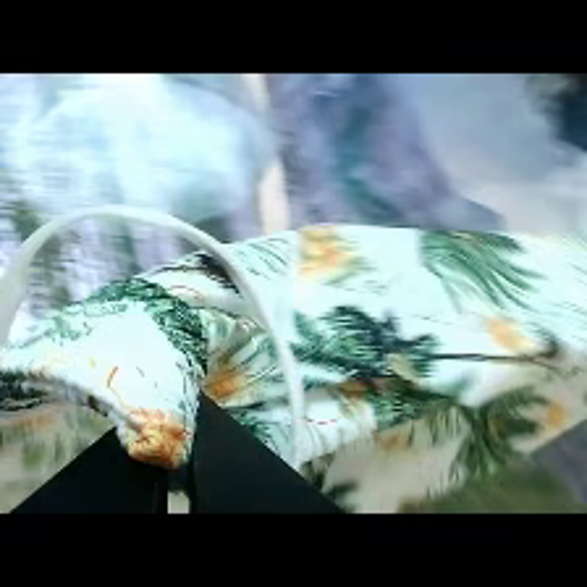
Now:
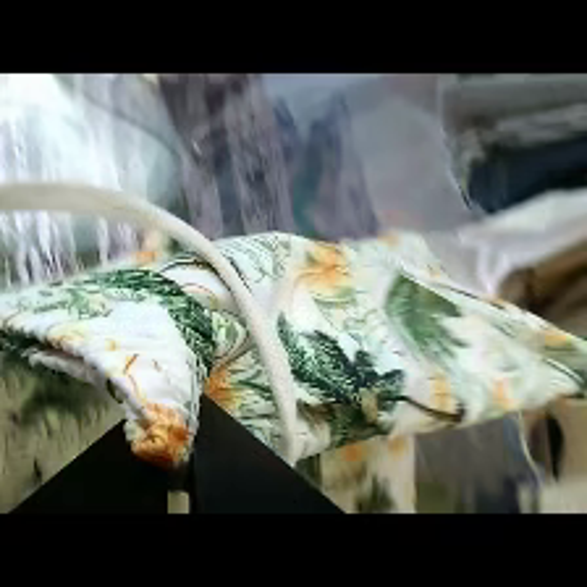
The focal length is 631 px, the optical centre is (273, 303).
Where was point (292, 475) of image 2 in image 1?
on the gripper
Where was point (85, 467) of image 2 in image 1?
on the gripper
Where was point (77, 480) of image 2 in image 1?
on the gripper
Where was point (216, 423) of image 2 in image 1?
on the gripper
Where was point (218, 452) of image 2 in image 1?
on the gripper
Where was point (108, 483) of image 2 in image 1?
on the gripper
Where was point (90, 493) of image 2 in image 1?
on the gripper
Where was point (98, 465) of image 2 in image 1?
on the gripper
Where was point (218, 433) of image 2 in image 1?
on the gripper
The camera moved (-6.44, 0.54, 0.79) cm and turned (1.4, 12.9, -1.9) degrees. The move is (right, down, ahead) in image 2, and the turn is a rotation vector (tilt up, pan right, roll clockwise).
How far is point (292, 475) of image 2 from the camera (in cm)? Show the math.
Same point in image 1: it moves with the camera, so can't triangulate
Depth by eye ≈ 11.1 cm
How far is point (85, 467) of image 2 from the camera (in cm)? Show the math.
Same point in image 1: it moves with the camera, so can't triangulate
Depth by eye ≈ 11.3 cm
